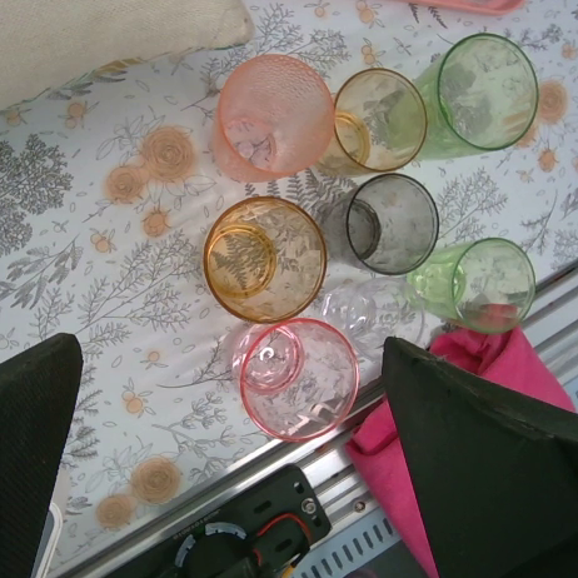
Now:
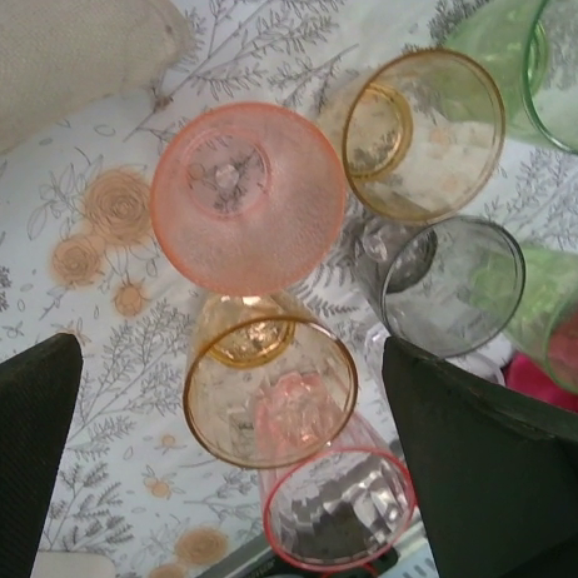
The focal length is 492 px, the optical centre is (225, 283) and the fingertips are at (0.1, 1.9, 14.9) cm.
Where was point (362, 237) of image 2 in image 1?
[333, 204]
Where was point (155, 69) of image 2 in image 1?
[232, 40]
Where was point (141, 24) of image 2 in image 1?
[234, 9]
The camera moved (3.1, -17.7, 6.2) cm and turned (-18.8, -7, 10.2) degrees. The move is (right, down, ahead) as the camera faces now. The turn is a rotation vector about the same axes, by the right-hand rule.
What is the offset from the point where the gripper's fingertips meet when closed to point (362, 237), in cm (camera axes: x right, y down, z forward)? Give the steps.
Match in image 1: (333, 204)
Lens distortion: small
Without the rotation = (333, 204) rotated by (18.8, 7, -10.2) degrees = (382, -12)
Parallax in y = -12 - 237 = -249 px
Pixels from centre = -12 - 283 = -295 px
Depth = (focal length * move down - pixels from centre * move ahead) / parallax = (492 * (-17.7) - (-295) * 6.2) / (-249) = (-8708.4 - (-1829)) / (-249) = -6879.4 / (-249) = 27.6 cm
Right of the camera = (x - centre x) * depth / focal length = (362 - 225) * 27.6 / 492 = 7.7 cm
Down from the camera = (y - centre y) * depth / focal length = (237 - 283) * 27.6 / 492 = -2.6 cm
From the fingertips = (right, down, depth) - fingertips = (7.7, -2.6, 27.6) - (0.1, 1.9, 14.9) = (7.6, -4.5, 12.7) cm
Between the fingers? no
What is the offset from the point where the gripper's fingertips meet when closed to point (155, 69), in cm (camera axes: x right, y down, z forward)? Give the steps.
Match in image 1: (232, 40)
Lens distortion: small
Without the rotation = (232, 40) rotated by (18.8, 7, -10.2) degrees = (230, -214)
Parallax in y = -214 - 69 = -283 px
Pixels from centre = -214 - 283 = -497 px
Depth = (focal length * move down - pixels from centre * move ahead) / parallax = (492 * (-17.7) - (-497) * 6.2) / (-283) = (-8708.4 - (-3081.4)) / (-283) = -5627 / (-283) = 19.9 cm
Right of the camera = (x - centre x) * depth / focal length = (155 - 225) * 19.9 / 492 = -2.8 cm
Down from the camera = (y - centre y) * depth / focal length = (69 - 283) * 19.9 / 492 = -8.7 cm
From the fingertips = (right, down, depth) - fingertips = (-2.8, -8.7, 19.9) - (0.1, 1.9, 14.9) = (-2.9, -10.6, 5.0) cm
Between the fingers? no
